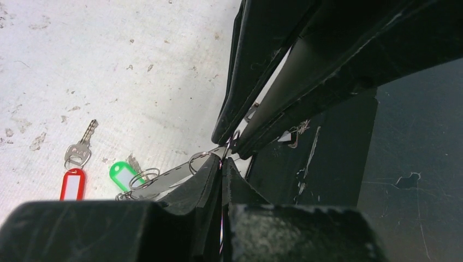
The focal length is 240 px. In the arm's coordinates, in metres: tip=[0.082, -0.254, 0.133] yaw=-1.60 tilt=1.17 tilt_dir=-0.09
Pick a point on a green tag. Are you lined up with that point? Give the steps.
Green tag: at (123, 173)
Going straight down, the gripper lands at: (211, 178)
Offset right in the image ≈ -0.097 m
Offset up in the image ≈ 0.004 m
Image right, in the arm's axes = (cos(yaw), sin(yaw)) = (cos(-1.60), sin(-1.60)) = (-0.029, -1.000)
Image up, in the arm's axes = (-sin(yaw), cos(yaw)) = (1.000, -0.029)
Move = offset right × image right + offset up × image up = -0.097 × (-0.029, -1.000) + 0.004 × (1.000, -0.029) = (0.007, 0.097) m
New position = tip + move = (0.082, -0.254) + (0.007, 0.097) = (0.089, -0.157) m
Length of the move = √(0.007² + 0.097²) = 0.097 m
Lined up (within 0.02 m)? 0.097 ≥ 0.02, so no
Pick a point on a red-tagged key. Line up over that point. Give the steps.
Red-tagged key: at (74, 176)
Going straight down, the gripper lands at: (211, 178)
Offset right in the image ≈ -0.146 m
Offset up in the image ≈ 0.000 m
Image right, in the arm's axes = (cos(yaw), sin(yaw)) = (cos(-1.60), sin(-1.60)) = (-0.029, -1.000)
Image up, in the arm's axes = (-sin(yaw), cos(yaw)) = (1.000, -0.029)
Move = offset right × image right + offset up × image up = -0.146 × (-0.029, -1.000) + 0.000 × (1.000, -0.029) = (0.004, 0.146) m
New position = tip + move = (0.082, -0.254) + (0.004, 0.146) = (0.086, -0.108) m
Length of the move = √(0.004² + 0.146²) = 0.146 m
Lined up before the move (within 0.02 m)? 0.146 ≥ 0.02, so no
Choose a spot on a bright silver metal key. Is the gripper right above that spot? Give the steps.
Bright silver metal key: at (77, 155)
Going straight down, the gripper lands at: (211, 178)
Offset right in the image ≈ -0.147 m
Offset up in the image ≈ 0.023 m
Image right, in the arm's axes = (cos(yaw), sin(yaw)) = (cos(-1.60), sin(-1.60)) = (-0.029, -1.000)
Image up, in the arm's axes = (-sin(yaw), cos(yaw)) = (1.000, -0.029)
Move = offset right × image right + offset up × image up = -0.147 × (-0.029, -1.000) + 0.023 × (1.000, -0.029) = (0.027, 0.146) m
New position = tip + move = (0.082, -0.254) + (0.027, 0.146) = (0.109, -0.108) m
Length of the move = √(0.027² + 0.146²) = 0.148 m
Lined up (within 0.02 m)? 0.148 ≥ 0.02, so no
